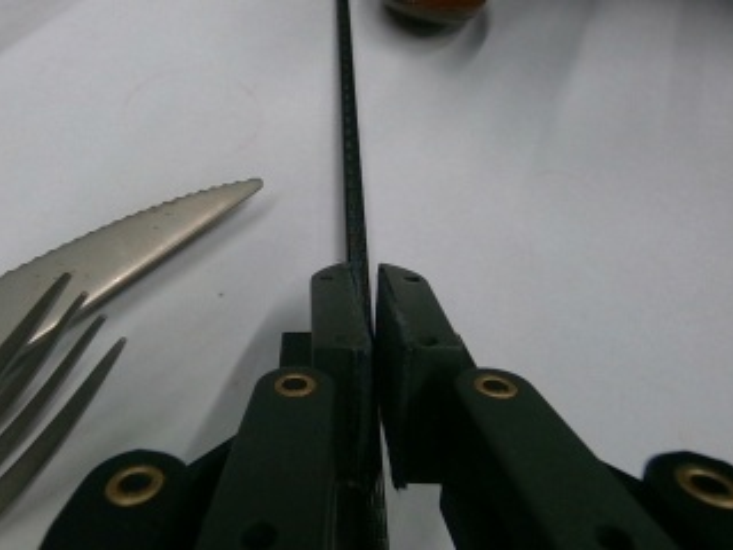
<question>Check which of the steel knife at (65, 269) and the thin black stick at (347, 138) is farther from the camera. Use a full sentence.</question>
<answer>Depth comparison of the steel knife at (65, 269) and the thin black stick at (347, 138): the farther is the thin black stick.</answer>
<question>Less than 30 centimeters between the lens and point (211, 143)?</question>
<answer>yep</answer>
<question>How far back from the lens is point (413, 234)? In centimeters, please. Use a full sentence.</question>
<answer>In this image, the depth of point (413, 234) is roughly 13.3 centimeters.</answer>
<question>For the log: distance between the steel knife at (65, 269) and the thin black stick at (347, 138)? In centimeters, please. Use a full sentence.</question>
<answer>The distance separating the steel knife at (65, 269) and the thin black stick at (347, 138) is roughly 8.3 centimeters.</answer>
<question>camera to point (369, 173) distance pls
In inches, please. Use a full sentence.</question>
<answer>Point (369, 173) sits 5.6 inches from the camera.</answer>
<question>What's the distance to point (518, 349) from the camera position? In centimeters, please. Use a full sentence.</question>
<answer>Point (518, 349) lies at roughly 12.1 centimeters from the camera.</answer>
